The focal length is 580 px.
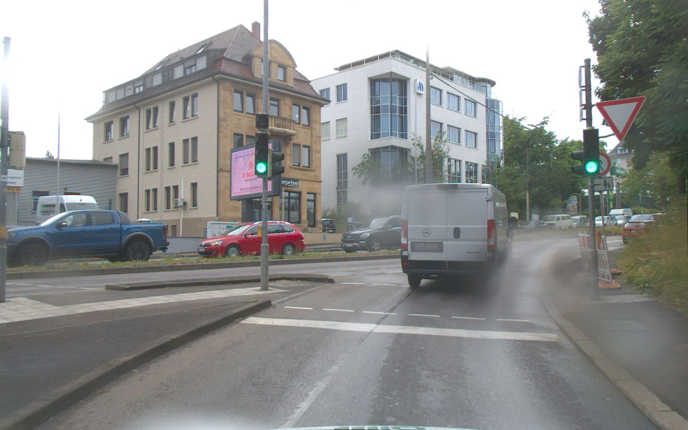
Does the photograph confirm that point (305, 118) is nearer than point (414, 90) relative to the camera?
Yes

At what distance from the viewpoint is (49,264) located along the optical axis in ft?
56.0

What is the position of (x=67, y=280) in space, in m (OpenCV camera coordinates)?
(-6.77, 1.57, 13.87)

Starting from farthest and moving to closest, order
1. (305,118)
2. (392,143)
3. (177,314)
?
1. (392,143)
2. (305,118)
3. (177,314)

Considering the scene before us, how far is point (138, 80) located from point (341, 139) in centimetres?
1996

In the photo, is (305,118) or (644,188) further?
(644,188)

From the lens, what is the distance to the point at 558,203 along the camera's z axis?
7015cm

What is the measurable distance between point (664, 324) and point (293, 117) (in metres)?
44.6

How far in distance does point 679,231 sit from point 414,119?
43902mm

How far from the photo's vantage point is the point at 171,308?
9.00 meters

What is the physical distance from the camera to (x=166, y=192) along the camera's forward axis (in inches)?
1810

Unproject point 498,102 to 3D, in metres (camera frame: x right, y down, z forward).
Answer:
(18.28, -12.74, 70.91)

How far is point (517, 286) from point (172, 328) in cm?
847

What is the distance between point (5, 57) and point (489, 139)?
64.3 m

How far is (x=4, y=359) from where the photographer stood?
18.3 ft

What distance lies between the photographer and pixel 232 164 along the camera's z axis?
41591mm

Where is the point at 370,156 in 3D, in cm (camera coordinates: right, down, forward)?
(192, -483, 5338)

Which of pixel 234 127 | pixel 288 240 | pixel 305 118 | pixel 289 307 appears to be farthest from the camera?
pixel 305 118

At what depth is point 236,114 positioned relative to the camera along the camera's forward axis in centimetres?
4224

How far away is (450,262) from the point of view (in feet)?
38.3

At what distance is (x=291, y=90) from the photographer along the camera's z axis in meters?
45.5

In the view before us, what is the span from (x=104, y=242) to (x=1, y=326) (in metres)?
11.8
